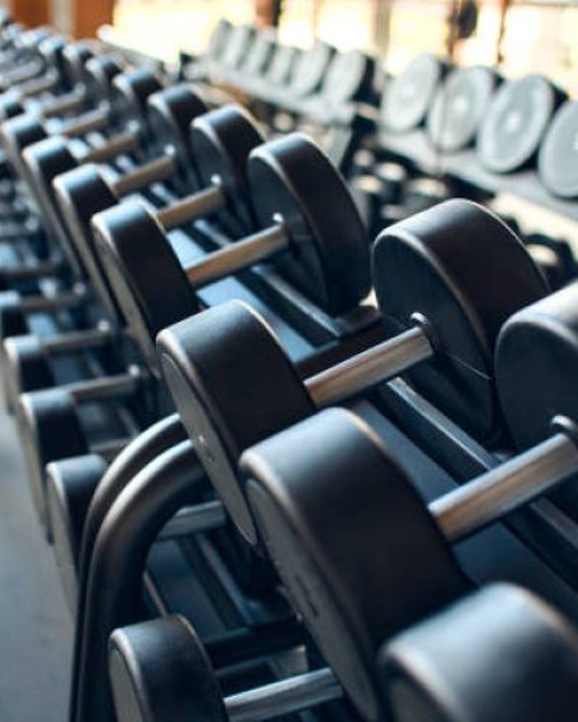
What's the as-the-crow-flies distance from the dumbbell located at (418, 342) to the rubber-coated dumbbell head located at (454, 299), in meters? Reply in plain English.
About 0.07 m apart.
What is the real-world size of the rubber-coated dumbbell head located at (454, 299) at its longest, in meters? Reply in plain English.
It comes to about 0.19 m.
